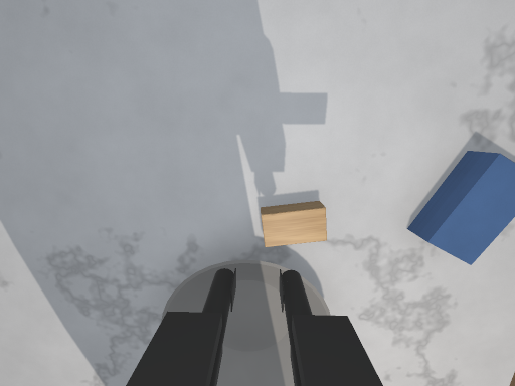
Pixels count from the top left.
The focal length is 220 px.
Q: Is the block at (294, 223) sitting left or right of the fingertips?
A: right
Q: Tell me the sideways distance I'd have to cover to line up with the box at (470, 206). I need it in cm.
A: right by 15.5
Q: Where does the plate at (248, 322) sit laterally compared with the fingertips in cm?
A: left by 0.9
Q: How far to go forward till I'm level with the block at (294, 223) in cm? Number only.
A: 5.0
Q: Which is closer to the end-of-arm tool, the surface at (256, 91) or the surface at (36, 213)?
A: surface at (256, 91)
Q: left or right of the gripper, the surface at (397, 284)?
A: right
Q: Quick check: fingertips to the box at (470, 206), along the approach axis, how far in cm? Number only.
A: 4.3
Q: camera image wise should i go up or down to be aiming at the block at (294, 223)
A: up
